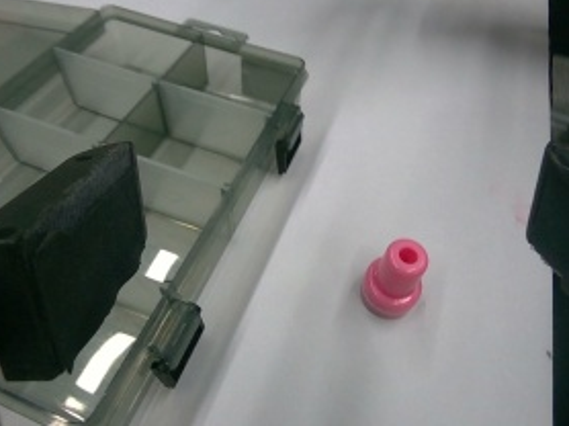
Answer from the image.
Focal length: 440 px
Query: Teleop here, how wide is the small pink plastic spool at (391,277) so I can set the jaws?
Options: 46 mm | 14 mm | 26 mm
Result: 26 mm
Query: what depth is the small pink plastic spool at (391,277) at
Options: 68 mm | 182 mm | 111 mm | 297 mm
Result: 182 mm
